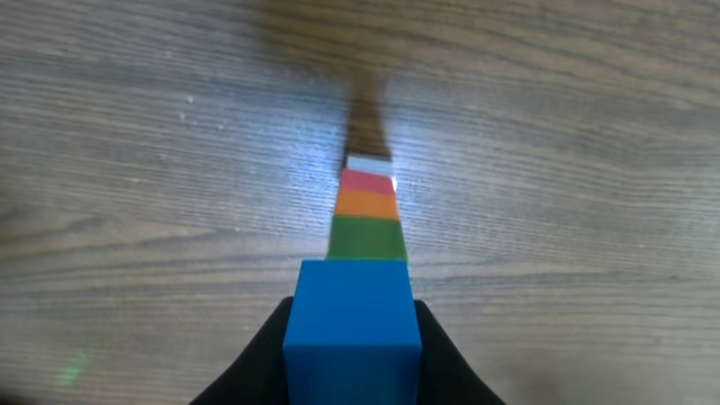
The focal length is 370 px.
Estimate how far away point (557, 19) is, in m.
0.179
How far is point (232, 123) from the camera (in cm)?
19.9
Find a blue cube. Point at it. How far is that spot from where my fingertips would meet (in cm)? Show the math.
Where the fingertips would meet: pixel (359, 319), depth ≈ 9.9 cm
Blue cube: pixel (351, 344), depth ≈ 7.5 cm
Forward = object depth − fingertip depth = 7.5 − 9.9 = -2.4 cm
Right of the fingertips ≈ -0.2 cm
Down from the fingertips ≈ -0.2 cm
Total distance = √(forward² + right² + down²) = √((-2.4)² + (-0.2)² + (-0.2)²) = 2.4 cm
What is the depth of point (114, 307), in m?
0.256
